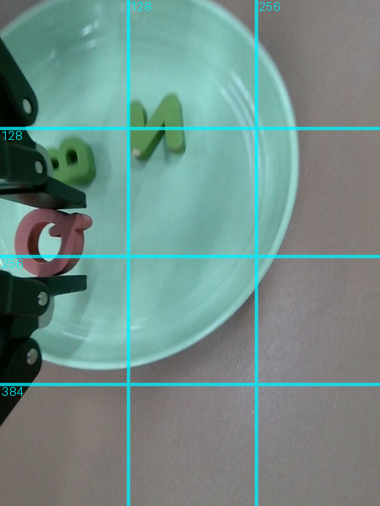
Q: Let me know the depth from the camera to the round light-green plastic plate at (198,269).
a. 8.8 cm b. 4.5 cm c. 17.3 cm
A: c.
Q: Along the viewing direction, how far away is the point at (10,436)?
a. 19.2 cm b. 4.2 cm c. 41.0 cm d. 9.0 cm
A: a.
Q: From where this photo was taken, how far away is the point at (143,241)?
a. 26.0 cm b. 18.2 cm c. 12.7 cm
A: b.
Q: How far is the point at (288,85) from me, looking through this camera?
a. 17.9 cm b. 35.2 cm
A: a.
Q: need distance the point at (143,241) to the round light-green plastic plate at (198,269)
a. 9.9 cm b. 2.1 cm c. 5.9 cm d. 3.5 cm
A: d.
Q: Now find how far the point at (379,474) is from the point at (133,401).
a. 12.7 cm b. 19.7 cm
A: a.
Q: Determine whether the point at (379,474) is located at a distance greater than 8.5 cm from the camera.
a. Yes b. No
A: a.
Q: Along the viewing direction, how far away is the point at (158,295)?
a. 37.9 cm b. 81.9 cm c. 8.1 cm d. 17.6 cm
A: d.
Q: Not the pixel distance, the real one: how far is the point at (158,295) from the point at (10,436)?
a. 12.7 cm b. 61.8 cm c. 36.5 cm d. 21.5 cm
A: a.
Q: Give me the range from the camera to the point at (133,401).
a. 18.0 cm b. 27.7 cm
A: a.
